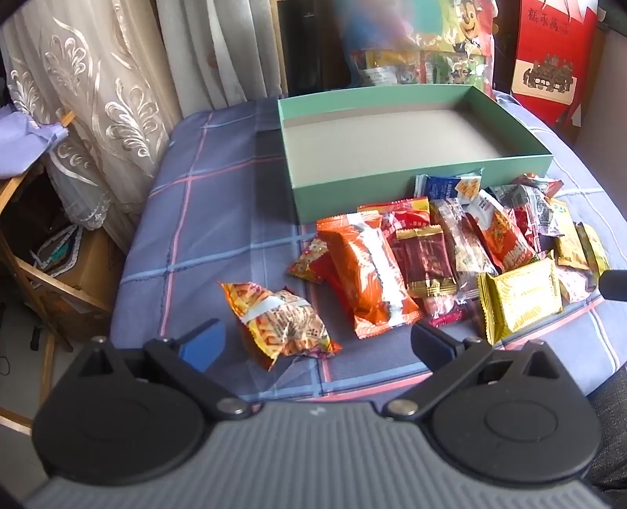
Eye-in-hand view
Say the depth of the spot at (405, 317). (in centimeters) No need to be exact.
The spot at (405, 317) sits about 25 cm away.

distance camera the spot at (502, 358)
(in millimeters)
Somewhere near 77 mm.

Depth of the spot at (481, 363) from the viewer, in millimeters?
Depth: 75 mm.

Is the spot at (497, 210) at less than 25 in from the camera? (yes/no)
yes

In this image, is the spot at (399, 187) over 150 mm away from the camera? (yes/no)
yes

